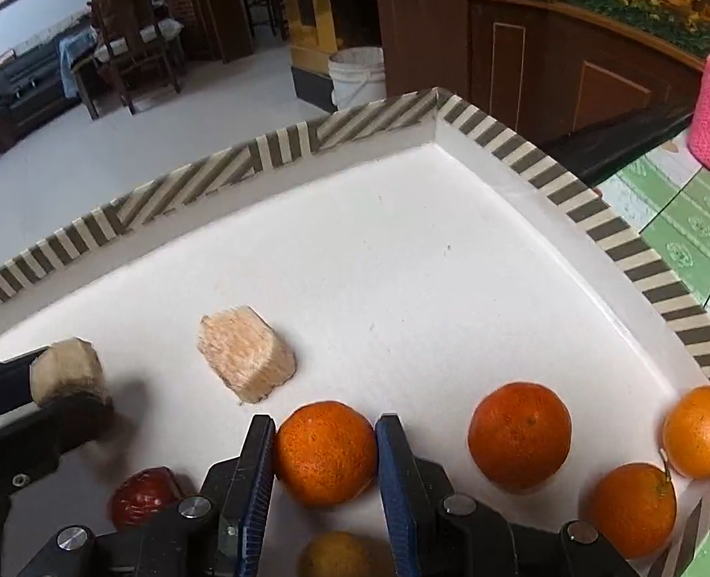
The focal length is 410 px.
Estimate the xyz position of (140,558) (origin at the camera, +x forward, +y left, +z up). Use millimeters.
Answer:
(53, 37, -47)

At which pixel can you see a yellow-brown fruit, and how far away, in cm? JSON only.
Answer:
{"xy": [347, 573], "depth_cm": 8.5}

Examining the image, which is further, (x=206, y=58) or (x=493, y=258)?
(x=206, y=58)

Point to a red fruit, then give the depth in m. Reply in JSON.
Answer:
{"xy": [144, 496], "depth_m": 0.098}

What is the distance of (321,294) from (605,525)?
133mm

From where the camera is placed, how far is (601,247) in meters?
0.151

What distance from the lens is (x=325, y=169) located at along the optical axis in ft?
0.676

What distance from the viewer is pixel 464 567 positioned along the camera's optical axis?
0.060m

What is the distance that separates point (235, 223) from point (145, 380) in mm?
86

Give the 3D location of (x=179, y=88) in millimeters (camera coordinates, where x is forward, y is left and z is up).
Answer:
(2653, 1285, 1558)

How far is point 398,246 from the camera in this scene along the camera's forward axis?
18.0 centimetres

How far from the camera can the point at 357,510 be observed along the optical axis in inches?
4.42

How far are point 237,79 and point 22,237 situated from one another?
1808 millimetres

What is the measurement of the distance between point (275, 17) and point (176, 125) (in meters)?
2.077

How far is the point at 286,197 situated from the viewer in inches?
7.85

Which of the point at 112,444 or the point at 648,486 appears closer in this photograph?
the point at 648,486

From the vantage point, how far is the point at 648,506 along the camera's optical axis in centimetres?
8.3

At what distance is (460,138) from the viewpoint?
206 mm

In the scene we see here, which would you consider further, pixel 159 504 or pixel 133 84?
pixel 133 84
